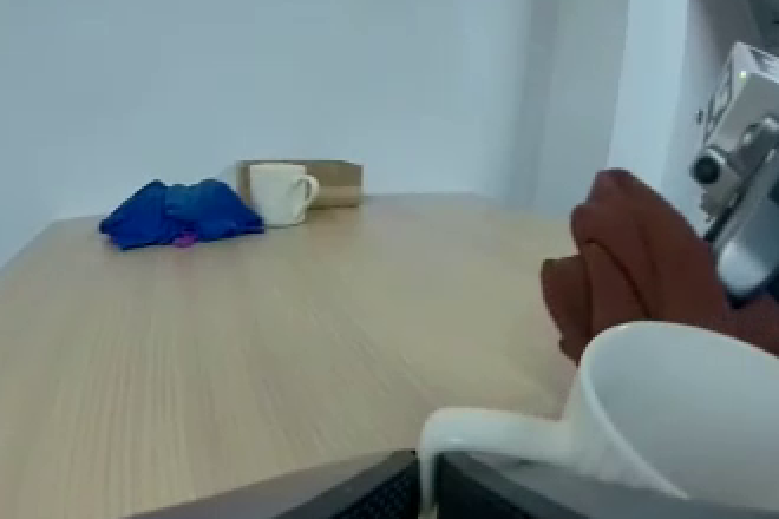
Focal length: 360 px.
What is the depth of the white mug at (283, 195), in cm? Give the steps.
Actual size: about 9.7 cm
Edge pixels: (251, 195), (315, 195)
Size in the image = 315 - 251 = 64 px
Distance from the camera = focal length * actual size / size in the image = 360 * 9.7 / 64 = 54.6 cm
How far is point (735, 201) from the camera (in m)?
0.164
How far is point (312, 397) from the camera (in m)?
0.203
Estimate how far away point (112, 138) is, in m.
0.505
